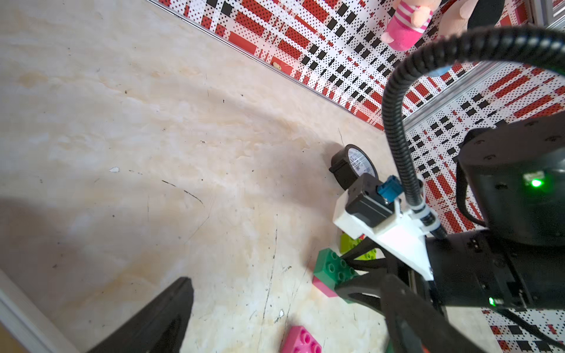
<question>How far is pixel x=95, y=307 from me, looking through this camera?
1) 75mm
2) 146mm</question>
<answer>2) 146mm</answer>
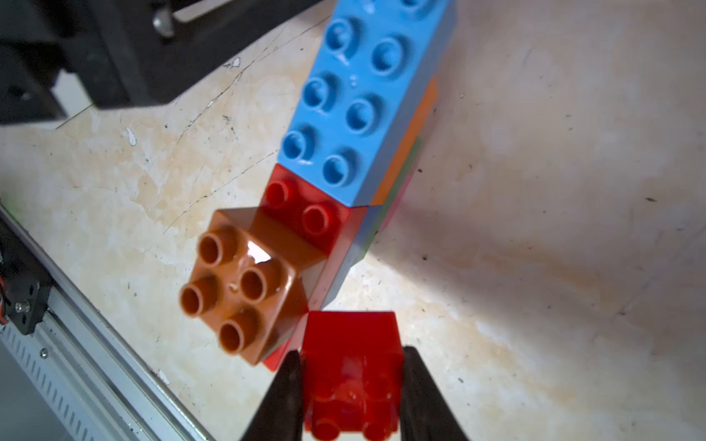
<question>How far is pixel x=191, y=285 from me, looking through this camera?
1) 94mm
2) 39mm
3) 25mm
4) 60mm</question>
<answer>1) 94mm</answer>
